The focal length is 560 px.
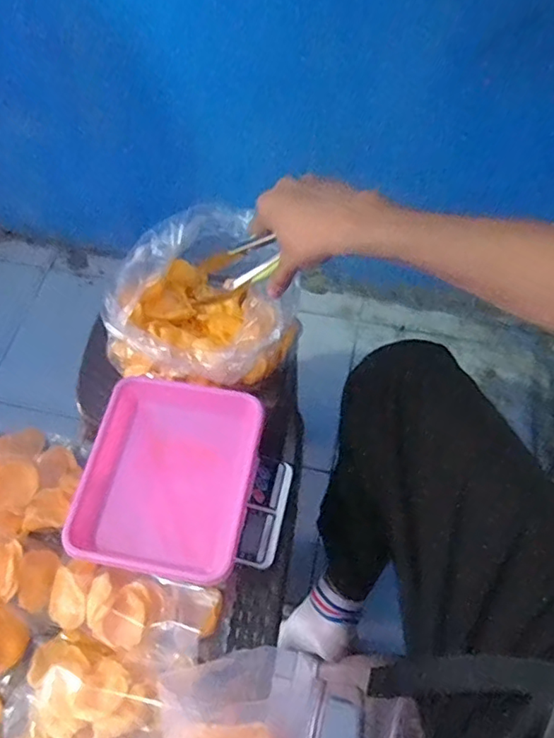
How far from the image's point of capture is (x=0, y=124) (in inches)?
49.29

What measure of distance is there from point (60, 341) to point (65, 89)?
55.0 centimetres

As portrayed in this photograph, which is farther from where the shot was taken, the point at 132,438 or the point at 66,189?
the point at 66,189

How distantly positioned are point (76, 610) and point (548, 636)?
0.428 meters

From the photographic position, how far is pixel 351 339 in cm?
135.5

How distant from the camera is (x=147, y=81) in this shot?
1039 mm

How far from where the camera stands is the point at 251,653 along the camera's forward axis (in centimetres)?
54.8

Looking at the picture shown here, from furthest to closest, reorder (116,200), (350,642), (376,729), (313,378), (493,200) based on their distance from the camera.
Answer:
(116,200), (313,378), (493,200), (350,642), (376,729)

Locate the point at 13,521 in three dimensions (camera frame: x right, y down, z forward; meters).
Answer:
(-0.294, 0.170, 0.581)

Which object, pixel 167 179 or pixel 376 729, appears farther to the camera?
pixel 167 179

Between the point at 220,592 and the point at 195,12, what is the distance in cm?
81.0

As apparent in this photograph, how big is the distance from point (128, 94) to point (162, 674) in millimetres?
1000

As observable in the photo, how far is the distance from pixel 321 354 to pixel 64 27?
0.778 metres

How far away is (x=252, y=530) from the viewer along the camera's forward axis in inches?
24.09

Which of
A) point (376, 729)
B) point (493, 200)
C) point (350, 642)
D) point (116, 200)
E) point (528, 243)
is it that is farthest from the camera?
point (116, 200)

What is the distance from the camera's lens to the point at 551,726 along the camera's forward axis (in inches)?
15.19

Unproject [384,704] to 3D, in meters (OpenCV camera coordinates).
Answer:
(0.114, 0.359, 0.568)

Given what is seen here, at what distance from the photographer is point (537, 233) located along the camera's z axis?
0.430 metres

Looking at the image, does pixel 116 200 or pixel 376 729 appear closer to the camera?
pixel 376 729

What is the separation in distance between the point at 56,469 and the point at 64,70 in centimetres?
81.5

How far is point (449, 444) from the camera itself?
2.265ft

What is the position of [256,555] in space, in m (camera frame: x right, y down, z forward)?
(-0.024, 0.208, 0.598)

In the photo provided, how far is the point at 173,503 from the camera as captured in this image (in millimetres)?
602
